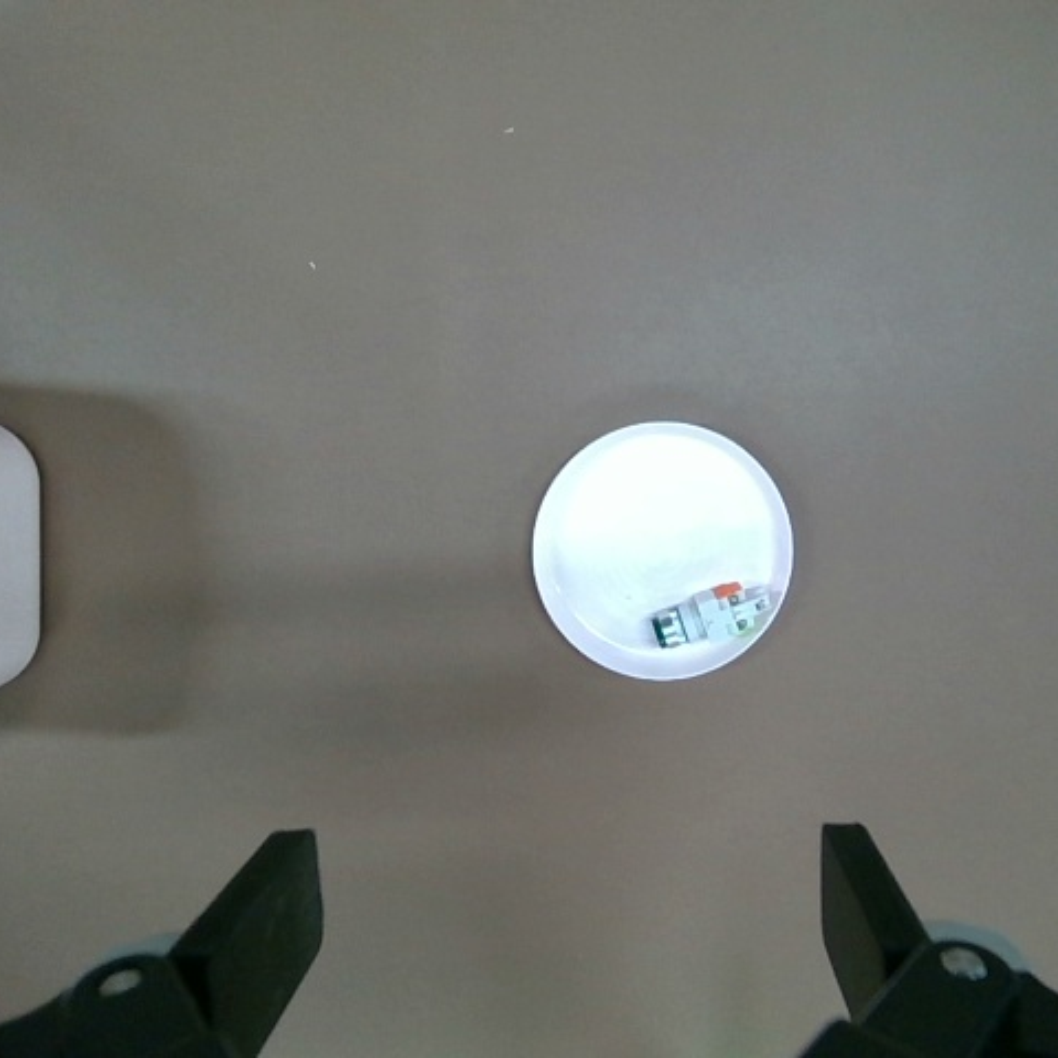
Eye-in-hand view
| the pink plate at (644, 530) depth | 61.7 cm |
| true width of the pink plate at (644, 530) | 18.6 cm |
